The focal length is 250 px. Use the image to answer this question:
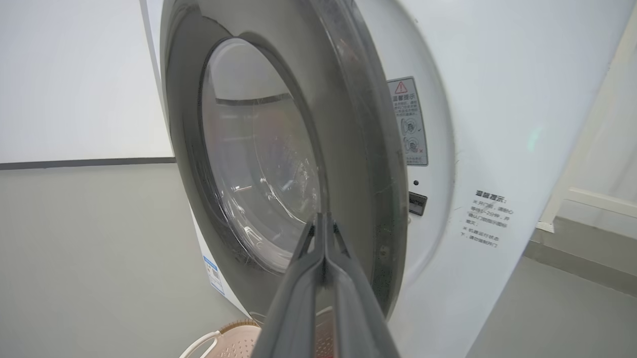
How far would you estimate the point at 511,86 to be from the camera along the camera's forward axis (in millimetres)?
175

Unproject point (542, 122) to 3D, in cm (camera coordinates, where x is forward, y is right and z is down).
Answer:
(16.6, 14.9, -3.7)

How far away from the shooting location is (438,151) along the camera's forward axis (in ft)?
0.762

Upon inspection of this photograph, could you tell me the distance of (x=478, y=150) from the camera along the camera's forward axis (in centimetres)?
20.9

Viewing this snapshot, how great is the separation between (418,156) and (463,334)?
191 mm

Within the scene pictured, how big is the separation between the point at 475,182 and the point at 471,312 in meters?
0.130

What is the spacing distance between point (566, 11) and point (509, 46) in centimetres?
3.2

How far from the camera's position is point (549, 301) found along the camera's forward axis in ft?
2.221

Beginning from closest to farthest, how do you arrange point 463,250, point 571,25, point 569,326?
1. point 571,25
2. point 463,250
3. point 569,326

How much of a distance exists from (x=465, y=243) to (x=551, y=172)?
9.4cm

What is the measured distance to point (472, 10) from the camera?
0.585 feet

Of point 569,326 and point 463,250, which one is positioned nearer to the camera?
point 463,250

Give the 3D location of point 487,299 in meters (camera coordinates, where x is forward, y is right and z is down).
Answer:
(0.221, 0.157, 0.112)

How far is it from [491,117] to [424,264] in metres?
0.162

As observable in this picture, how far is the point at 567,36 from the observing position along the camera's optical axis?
5.91 inches

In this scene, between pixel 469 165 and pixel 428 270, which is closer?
pixel 469 165

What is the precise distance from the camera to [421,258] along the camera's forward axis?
0.271 m

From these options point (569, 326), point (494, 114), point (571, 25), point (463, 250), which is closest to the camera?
point (571, 25)

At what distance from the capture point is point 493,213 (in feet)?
0.684

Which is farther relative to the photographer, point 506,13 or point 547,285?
point 547,285

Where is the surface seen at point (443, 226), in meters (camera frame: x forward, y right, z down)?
(0.247, 0.124, 0.048)

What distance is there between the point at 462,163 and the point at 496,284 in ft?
0.365

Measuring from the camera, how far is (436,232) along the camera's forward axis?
0.253 meters
